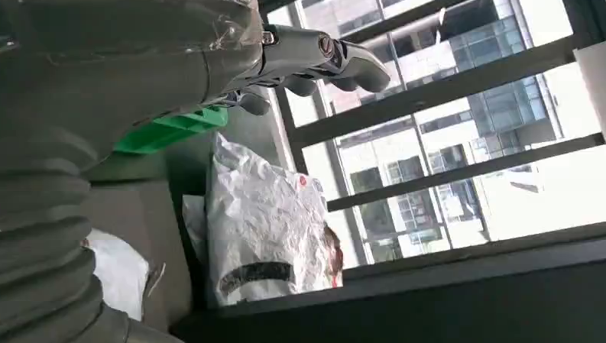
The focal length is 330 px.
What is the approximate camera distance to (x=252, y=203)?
0.426m

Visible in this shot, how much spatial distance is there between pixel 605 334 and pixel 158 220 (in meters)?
0.357

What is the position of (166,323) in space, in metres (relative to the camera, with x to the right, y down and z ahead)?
(-0.126, 0.141, 0.307)

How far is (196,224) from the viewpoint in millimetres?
394

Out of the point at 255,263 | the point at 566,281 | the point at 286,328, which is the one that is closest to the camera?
the point at 566,281

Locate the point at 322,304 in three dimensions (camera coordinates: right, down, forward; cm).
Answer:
(1.6, 10.3, 25.3)

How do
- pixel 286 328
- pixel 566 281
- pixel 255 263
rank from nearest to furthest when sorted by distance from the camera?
pixel 566 281, pixel 286 328, pixel 255 263

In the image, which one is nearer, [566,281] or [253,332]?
[566,281]

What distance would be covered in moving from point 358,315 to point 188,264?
0.201 metres

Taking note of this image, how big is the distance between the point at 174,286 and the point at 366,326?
0.194 meters

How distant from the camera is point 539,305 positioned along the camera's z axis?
0.653 ft

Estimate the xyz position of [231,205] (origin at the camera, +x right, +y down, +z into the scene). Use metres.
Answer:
(-0.086, 0.041, 0.399)

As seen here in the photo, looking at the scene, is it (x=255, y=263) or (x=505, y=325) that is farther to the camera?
(x=255, y=263)

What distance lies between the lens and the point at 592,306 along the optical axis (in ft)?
0.620

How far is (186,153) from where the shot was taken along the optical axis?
42.5 cm

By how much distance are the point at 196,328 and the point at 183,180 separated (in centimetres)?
17.7

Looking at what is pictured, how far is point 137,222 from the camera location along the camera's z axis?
1.005ft

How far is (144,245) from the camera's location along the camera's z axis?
30.6 cm

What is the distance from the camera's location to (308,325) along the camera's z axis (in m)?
0.257

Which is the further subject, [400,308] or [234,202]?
[234,202]

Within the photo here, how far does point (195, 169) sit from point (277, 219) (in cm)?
12.7

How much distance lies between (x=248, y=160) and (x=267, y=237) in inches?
4.75

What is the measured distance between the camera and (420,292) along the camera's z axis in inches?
8.90
